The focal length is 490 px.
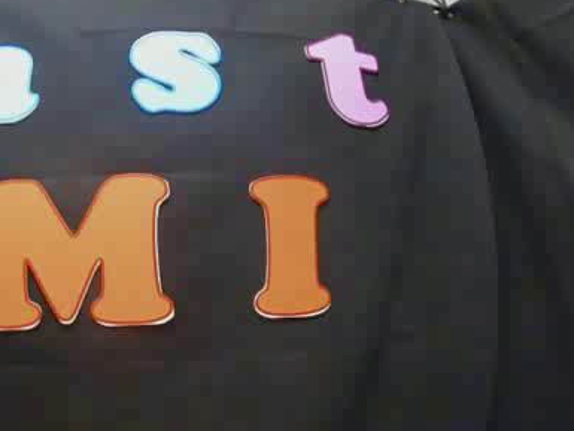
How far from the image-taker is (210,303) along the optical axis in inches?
33.75

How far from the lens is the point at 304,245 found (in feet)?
3.110

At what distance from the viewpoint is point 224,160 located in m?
0.940

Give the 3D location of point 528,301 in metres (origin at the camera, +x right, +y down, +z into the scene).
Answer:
(0.560, 0.178, 1.006)

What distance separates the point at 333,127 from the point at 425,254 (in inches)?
14.04

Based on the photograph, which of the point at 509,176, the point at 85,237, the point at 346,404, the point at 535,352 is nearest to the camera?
the point at 85,237

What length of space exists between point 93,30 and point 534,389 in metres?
1.294

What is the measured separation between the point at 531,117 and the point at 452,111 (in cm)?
20.3

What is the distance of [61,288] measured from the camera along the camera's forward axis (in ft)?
2.538

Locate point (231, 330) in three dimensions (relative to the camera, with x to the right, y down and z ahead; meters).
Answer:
(-0.097, 0.237, 0.857)

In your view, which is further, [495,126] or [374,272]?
[495,126]

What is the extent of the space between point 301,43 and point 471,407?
3.269 ft

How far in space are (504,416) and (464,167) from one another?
2.123 feet

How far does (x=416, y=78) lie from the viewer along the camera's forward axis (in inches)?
45.33

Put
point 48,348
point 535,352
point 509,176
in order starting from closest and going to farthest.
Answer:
1. point 48,348
2. point 535,352
3. point 509,176

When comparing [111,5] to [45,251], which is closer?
[45,251]

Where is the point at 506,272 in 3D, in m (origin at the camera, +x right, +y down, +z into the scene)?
(0.516, 0.114, 1.057)

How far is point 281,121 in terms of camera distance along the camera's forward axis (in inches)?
39.51

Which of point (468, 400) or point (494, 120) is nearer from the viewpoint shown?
point (468, 400)

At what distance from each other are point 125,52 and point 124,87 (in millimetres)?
102

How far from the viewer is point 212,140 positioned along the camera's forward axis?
944 mm

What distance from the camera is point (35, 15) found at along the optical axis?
911 millimetres

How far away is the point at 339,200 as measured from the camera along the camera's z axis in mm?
997
